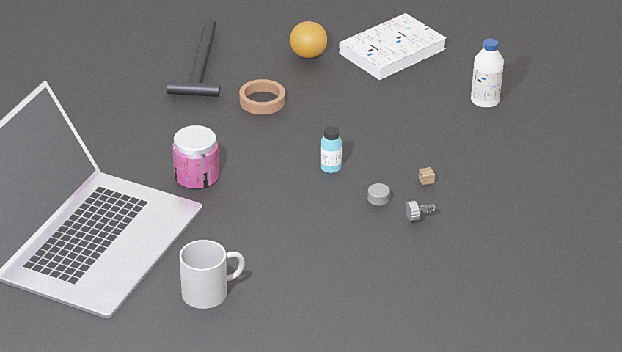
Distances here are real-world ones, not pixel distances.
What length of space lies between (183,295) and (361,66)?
0.83 meters

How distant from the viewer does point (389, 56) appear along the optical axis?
3.21 metres

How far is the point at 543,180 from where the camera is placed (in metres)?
2.91

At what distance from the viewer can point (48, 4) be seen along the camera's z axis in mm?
3421

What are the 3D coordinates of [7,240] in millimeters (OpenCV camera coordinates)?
(-556, 118, 2674)

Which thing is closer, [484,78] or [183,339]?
[183,339]

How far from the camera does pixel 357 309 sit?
8.546 ft

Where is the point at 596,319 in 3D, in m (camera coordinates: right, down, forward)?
(0.507, 0.255, 2.591)

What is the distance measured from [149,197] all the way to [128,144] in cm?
19.7

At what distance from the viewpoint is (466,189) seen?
2.88 m

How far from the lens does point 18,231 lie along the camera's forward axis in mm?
2698

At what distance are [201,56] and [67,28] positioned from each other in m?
0.35

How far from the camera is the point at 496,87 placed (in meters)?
3.08

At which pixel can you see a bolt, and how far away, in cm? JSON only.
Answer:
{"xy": [417, 210], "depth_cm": 277.8}

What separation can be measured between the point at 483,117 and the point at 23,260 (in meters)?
1.01

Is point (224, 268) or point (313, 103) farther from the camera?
point (313, 103)

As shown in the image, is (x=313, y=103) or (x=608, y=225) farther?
(x=313, y=103)

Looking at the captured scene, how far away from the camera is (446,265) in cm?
270.0

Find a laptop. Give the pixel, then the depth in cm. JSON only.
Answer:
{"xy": [75, 214], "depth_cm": 278.8}
